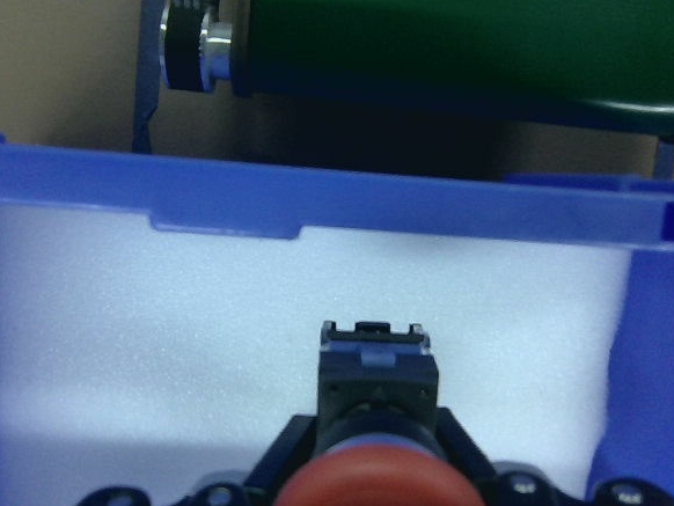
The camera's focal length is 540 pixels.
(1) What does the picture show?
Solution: A dark gripper with a rounded red part is over a blue-edged bin with a pale bottom, with a dark green cylinder beyond it.
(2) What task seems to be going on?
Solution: The gripper seems to be picking up or placing a small black part in a bin.
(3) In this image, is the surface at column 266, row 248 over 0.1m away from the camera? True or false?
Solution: true
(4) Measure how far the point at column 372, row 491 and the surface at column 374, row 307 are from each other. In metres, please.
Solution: 0.127m
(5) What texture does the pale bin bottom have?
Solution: Fine, slightly grainy
